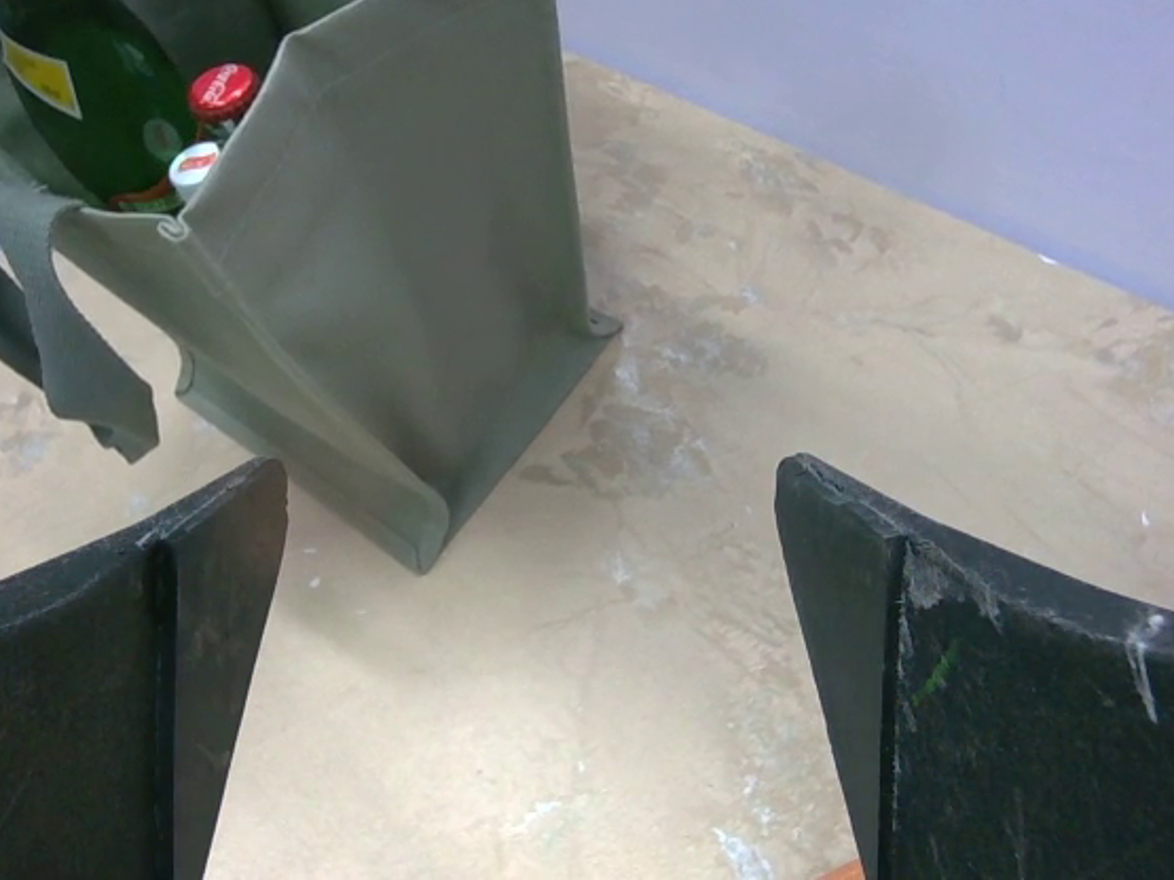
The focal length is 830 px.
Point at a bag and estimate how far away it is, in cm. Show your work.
Pixel: (364, 288)
Endpoints: (26, 375), (558, 40)
Apparent span = √((558 - 26)² + (375 - 40)²) = 629 px
Actual span ≈ 29.2 cm
Distance = focal length × actual span / apparent span = 830 × 29.2 / 629 = 38.5 cm
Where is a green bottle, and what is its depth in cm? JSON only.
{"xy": [96, 81], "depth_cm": 36.2}
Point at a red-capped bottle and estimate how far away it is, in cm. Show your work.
Pixel: (223, 92)
Endpoints: (203, 123), (241, 64)
Apparent span = √((241 - 203)² + (123 - 64)²) = 70 px
Actual span ≈ 2.7 cm
Distance = focal length × actual span / apparent span = 830 × 2.7 / 70 = 32.0 cm
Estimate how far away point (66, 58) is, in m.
0.351
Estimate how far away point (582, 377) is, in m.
0.554
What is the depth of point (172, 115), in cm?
39.5
